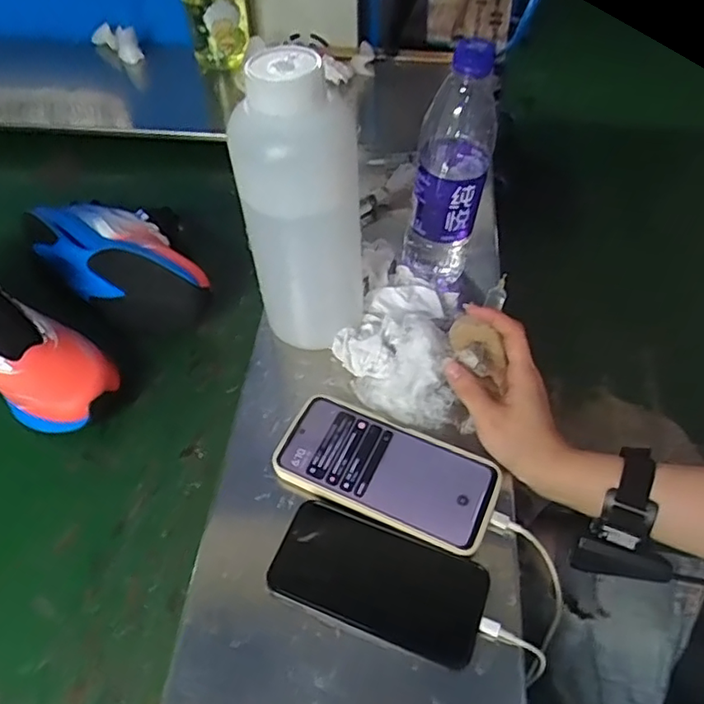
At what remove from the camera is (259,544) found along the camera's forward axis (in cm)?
44.6

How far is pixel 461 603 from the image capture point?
1.361ft

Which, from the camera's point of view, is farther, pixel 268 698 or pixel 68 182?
pixel 68 182

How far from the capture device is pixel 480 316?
1.588ft

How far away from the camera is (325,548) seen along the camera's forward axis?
44.0 centimetres

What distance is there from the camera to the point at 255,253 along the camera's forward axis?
491 mm

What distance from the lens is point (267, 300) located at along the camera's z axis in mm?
532

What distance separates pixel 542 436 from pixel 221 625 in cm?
27.2

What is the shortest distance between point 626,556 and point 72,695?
42.0cm

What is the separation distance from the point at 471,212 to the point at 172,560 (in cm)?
39.3

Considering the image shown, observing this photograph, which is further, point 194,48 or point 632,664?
point 194,48

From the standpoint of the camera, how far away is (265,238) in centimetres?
46.5

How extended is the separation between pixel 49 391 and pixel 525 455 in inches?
15.99

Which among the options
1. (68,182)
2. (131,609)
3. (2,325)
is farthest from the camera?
(68,182)

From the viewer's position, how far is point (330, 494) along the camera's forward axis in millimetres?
464

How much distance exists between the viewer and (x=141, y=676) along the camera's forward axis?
422 millimetres

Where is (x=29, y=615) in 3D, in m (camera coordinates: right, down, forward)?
(-0.243, 0.198, 0.449)

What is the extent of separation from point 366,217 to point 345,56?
353mm

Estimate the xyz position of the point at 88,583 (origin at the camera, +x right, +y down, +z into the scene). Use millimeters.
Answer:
(-206, 181, 466)

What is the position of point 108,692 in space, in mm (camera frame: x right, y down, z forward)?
(-171, 238, 418)

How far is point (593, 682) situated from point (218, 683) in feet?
0.976

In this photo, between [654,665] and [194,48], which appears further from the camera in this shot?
[194,48]

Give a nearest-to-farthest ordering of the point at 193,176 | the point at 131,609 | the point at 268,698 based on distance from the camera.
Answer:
the point at 268,698
the point at 131,609
the point at 193,176
